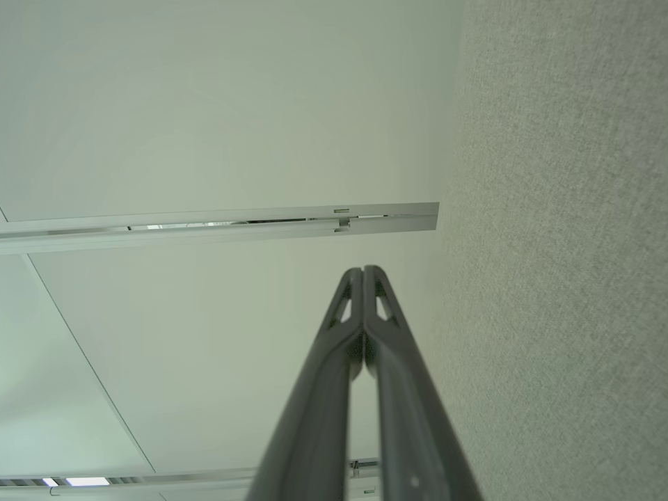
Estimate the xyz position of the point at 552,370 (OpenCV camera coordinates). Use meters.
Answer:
(0.131, 0.072, 0.197)

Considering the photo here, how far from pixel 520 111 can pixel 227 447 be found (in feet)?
4.605

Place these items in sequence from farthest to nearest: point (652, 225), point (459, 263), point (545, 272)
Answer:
point (459, 263) > point (545, 272) > point (652, 225)

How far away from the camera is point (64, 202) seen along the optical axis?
791 millimetres

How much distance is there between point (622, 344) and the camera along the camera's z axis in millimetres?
148

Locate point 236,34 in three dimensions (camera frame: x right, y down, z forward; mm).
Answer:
(-175, -390, 620)

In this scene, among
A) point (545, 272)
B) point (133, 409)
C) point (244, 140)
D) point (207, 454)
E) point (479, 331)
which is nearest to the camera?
point (545, 272)

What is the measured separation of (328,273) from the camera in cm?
89.1

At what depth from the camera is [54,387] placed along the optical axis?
1.080m

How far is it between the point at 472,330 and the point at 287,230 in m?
0.582

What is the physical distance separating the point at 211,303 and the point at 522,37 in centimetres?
88.7

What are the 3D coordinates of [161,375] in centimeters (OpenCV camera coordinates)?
(-51.9, 37.7, 105.6)

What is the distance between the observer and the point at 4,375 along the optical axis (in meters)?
1.050

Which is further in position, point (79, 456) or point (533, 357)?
point (79, 456)

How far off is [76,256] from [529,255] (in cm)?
97.8

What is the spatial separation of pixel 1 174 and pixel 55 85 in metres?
0.258

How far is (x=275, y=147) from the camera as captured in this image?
2.386 feet

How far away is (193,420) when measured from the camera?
116.8 cm

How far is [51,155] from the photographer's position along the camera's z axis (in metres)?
0.734

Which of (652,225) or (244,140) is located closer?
(652,225)

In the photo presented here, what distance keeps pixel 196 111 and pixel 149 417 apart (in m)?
1.009

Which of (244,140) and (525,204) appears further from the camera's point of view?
(244,140)

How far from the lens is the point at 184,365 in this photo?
1.039 meters
